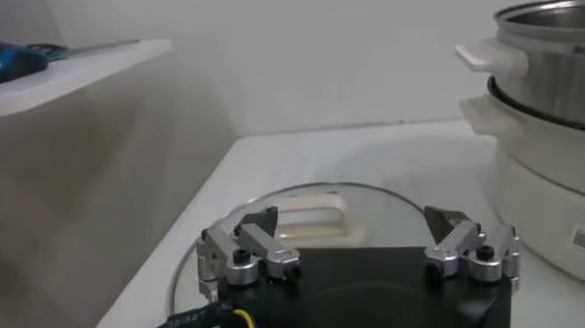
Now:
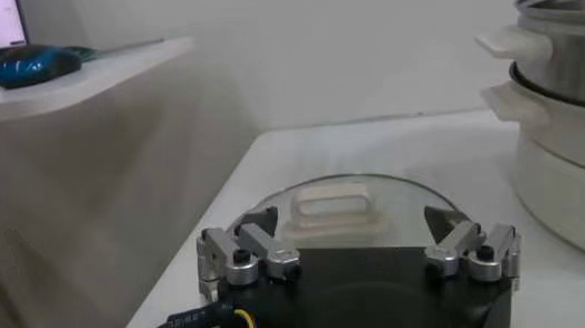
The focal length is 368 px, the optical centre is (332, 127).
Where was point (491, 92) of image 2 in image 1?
[469, 104]
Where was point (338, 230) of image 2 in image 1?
[312, 242]
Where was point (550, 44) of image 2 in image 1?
[527, 59]
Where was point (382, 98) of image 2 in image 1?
[363, 105]
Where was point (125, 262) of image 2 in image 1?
[96, 268]
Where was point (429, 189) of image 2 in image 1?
[406, 199]
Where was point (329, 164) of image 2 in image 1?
[307, 172]
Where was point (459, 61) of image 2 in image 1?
[440, 71]
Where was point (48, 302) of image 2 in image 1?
[11, 310]
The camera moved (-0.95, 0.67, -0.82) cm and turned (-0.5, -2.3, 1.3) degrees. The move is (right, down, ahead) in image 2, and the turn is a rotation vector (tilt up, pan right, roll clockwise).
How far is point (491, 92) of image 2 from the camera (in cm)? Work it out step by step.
Match in image 1: (469, 104)
Lens distortion: small
Without the rotation = (469, 104) rotated by (0.5, 2.3, -1.3) degrees = (486, 97)
Shift in x = 486 - 491 = -5 px, too small to triangulate
Depth by eye ≈ 39.0 cm
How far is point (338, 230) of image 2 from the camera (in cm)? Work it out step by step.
Match in image 1: (312, 242)
Lens distortion: small
Without the rotation = (312, 242) rotated by (0.5, 2.3, -1.3) degrees = (329, 239)
Shift in x = 329 - 338 = -9 px, too small to triangulate
Depth by eye ≈ 37.5 cm
